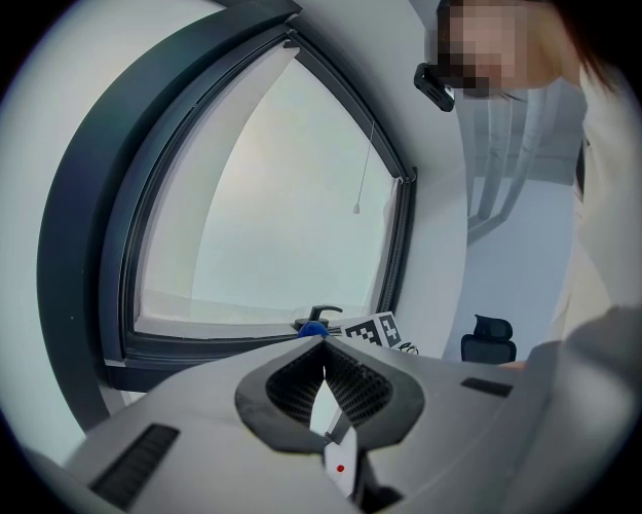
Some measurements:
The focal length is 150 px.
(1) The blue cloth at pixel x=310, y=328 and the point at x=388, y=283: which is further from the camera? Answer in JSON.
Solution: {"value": "point at x=388, y=283"}
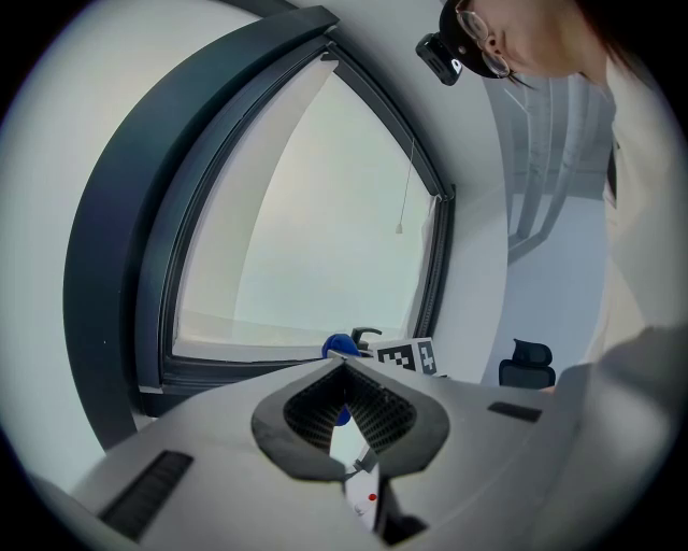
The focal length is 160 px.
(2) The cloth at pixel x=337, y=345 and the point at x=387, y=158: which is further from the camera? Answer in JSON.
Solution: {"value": "point at x=387, y=158"}
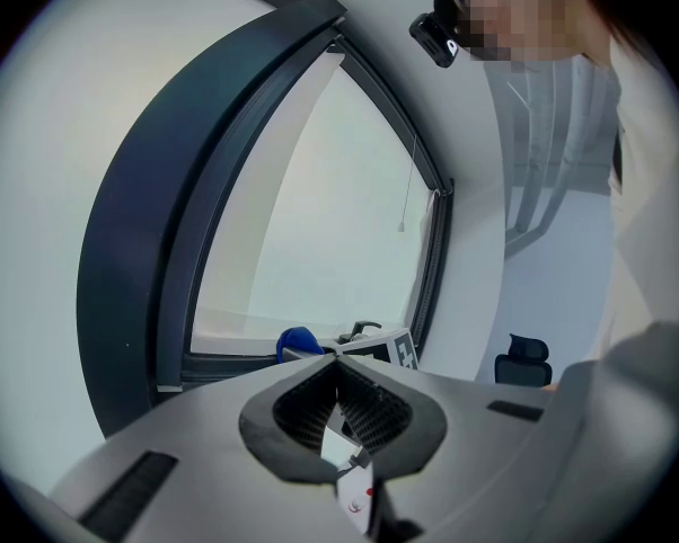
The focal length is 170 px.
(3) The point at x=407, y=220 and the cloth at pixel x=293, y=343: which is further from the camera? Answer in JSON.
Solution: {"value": "point at x=407, y=220"}
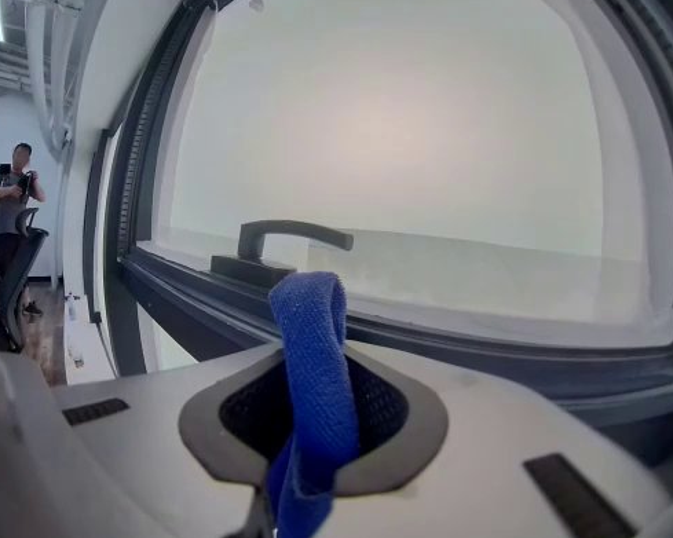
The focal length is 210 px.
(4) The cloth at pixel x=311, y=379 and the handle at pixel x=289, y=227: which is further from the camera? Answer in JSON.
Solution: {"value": "handle"}
